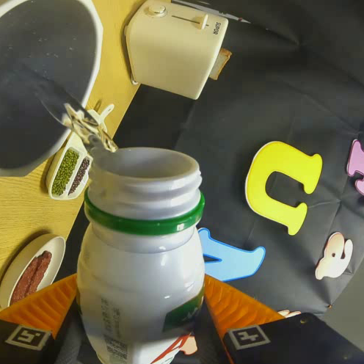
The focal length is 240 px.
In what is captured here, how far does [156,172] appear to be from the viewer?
0.090 metres

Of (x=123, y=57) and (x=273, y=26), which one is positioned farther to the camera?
(x=273, y=26)

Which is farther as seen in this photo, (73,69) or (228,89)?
(228,89)

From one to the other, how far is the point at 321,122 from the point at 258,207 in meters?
0.539

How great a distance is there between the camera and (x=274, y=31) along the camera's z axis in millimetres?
901

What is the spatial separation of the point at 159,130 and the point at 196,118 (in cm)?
14.0

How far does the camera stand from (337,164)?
35.98 inches

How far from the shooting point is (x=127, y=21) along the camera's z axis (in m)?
0.374

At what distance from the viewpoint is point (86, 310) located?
9.2 centimetres

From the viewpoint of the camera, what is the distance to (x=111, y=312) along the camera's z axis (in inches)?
3.31

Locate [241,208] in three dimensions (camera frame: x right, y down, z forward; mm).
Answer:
(208, 106, 819)

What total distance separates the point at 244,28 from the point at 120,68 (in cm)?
83.3

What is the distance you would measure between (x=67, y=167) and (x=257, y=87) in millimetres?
822

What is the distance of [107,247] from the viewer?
0.270 ft

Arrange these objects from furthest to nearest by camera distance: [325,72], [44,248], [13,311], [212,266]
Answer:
1. [325,72]
2. [212,266]
3. [44,248]
4. [13,311]

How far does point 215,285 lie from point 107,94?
1.537ft

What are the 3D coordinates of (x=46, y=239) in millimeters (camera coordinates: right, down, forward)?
(-225, 115, 350)

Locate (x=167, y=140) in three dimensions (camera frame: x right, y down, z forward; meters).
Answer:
(-0.045, -0.161, 0.792)

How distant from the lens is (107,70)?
40.2 cm

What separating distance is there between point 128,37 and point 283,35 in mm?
959

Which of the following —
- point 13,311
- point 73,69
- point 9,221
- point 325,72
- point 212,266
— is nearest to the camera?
point 13,311

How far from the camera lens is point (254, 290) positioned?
0.810 metres

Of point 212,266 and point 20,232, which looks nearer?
point 20,232
